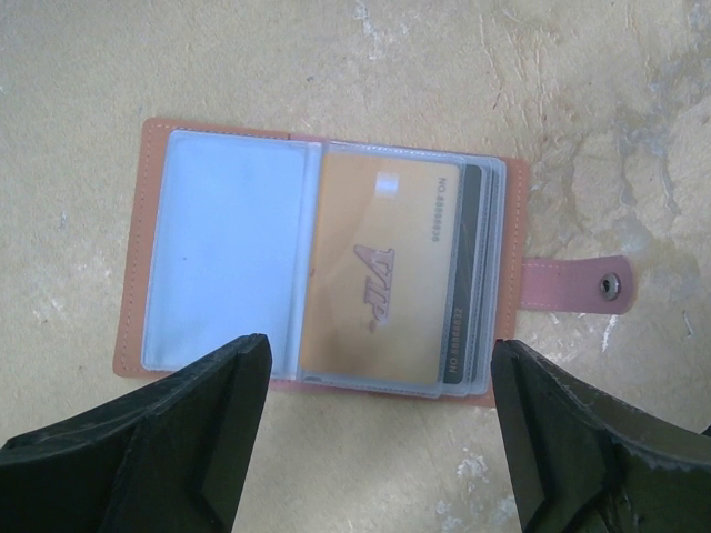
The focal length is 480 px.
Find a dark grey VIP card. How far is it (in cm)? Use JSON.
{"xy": [471, 183], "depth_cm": 18.5}
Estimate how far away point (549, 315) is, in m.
0.204
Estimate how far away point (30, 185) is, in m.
0.193
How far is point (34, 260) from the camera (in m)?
0.193
